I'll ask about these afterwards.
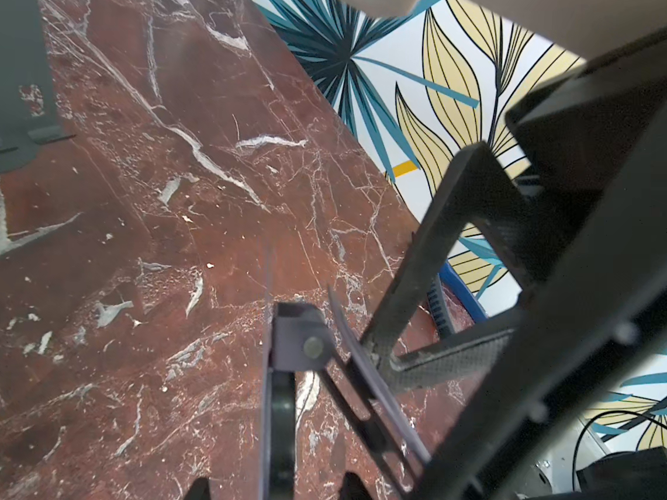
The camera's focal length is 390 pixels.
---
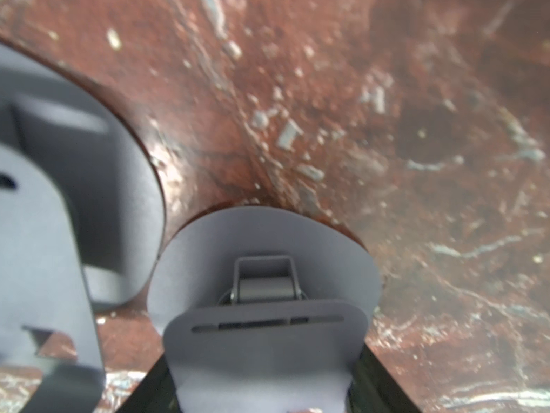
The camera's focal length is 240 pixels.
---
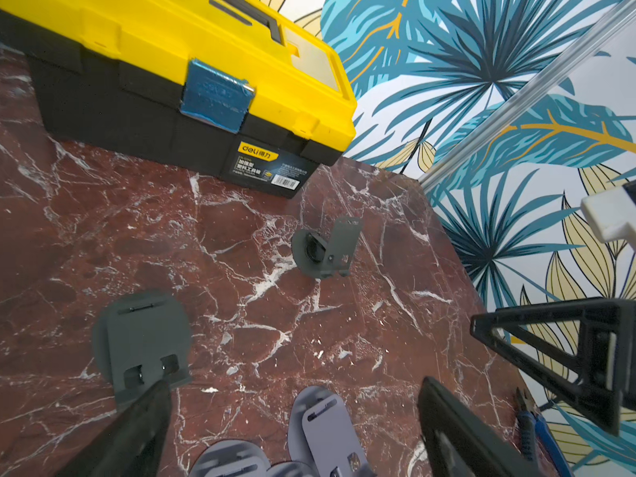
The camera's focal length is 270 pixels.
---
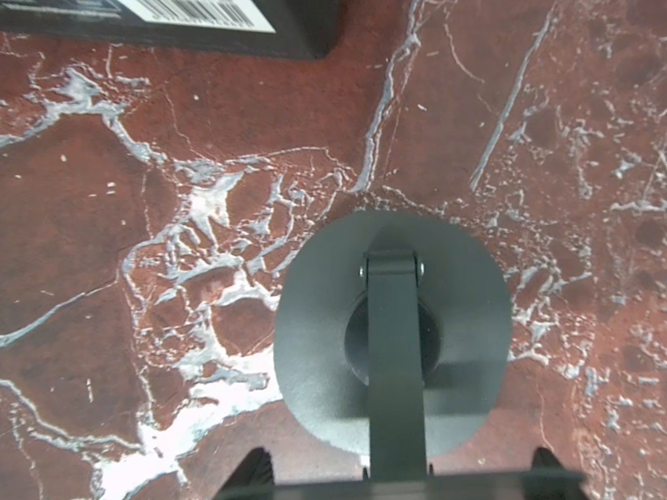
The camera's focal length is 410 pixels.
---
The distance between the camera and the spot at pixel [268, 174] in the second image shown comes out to 68 millimeters.
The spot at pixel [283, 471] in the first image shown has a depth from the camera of 78 millimeters.
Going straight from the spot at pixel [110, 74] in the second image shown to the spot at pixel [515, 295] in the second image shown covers 155 millimeters.
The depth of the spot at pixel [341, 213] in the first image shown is 470 millimeters.
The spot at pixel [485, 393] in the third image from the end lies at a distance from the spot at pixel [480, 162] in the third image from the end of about 140 millimeters.
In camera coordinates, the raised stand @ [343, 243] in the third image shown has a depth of 386 millimeters.
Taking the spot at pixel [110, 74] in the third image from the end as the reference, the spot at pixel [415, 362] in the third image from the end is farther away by 65 millimeters.
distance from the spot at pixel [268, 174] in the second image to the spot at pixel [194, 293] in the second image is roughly 49 millimeters
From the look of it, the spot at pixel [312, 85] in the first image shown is 586 millimeters from the camera.
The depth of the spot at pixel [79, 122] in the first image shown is 270 millimeters.
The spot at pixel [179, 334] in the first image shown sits 247 millimeters from the camera.
